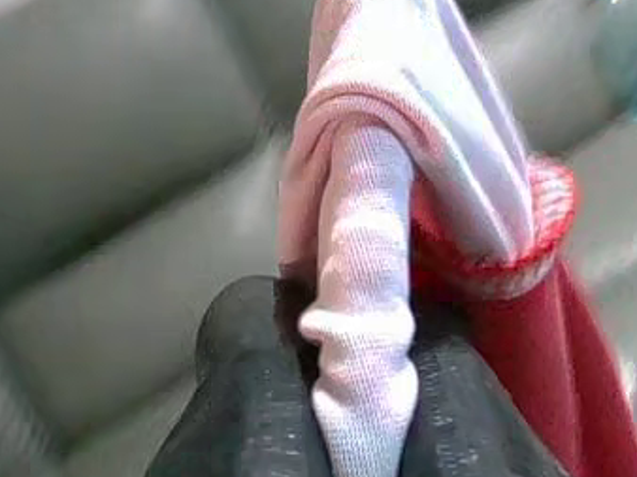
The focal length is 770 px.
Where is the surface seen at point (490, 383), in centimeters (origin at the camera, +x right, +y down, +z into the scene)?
(1.6, 1.3, 6.9)

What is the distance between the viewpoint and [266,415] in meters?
0.063

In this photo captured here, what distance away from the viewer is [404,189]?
2.83 inches

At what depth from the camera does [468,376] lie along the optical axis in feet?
0.226

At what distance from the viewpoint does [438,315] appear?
79mm

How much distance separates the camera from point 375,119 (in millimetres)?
73

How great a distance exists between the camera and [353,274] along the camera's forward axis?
0.068m

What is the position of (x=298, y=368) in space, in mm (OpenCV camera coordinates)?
(-2, 12, 69)

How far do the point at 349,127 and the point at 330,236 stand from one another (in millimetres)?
11

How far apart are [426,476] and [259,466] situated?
1.3cm

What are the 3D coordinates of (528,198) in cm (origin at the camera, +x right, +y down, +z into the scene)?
(2.3, -0.4, 8.5)

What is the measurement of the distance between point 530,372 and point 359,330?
33 millimetres

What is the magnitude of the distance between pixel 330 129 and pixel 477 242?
2.0 cm

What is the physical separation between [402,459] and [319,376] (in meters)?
0.010

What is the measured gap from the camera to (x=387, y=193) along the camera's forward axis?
0.070 meters

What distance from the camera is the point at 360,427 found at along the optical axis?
64mm

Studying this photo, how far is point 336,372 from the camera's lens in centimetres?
6.6

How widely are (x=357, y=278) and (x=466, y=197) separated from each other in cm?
1.7
